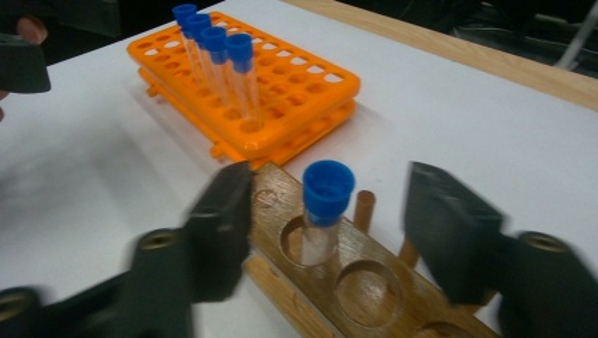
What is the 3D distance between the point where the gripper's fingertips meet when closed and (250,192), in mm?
34

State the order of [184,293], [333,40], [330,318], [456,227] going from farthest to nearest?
[333,40], [330,318], [456,227], [184,293]

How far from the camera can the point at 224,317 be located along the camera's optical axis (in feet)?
0.609

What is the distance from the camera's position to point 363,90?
0.330m

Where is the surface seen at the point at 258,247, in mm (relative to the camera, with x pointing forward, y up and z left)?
(122, -31, 16)

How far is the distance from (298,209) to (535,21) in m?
2.220

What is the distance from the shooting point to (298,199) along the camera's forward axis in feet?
0.443

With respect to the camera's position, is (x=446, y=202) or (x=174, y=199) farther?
(x=174, y=199)

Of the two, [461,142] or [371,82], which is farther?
[371,82]

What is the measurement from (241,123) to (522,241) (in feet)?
0.646

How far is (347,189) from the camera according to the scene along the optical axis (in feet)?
0.282

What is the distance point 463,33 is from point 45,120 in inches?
76.11

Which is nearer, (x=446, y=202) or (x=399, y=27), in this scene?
(x=446, y=202)

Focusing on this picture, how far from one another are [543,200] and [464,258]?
210 millimetres

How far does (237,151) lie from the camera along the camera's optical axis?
0.237 m

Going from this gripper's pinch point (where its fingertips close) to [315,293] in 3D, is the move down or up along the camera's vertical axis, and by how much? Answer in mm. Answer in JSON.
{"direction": "down", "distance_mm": 37}

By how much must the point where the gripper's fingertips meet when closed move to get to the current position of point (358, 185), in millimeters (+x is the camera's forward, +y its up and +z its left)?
(133, -7, -39)

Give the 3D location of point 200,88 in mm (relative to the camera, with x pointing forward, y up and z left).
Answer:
(271, 71, 86)

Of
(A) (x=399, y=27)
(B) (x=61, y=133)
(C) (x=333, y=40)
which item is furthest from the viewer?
(A) (x=399, y=27)

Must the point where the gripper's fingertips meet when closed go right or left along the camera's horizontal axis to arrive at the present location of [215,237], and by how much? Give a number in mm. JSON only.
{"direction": "left", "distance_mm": 27}

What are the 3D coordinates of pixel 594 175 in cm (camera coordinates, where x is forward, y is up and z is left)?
(23.5, -0.5, -22.8)

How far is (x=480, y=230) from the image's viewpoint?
0.214ft

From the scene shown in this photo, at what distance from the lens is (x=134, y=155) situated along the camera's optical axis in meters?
0.289

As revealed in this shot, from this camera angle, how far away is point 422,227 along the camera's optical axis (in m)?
0.085

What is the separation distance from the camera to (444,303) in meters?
0.102

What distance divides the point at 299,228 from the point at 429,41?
40.9cm

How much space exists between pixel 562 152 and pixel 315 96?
0.210 metres
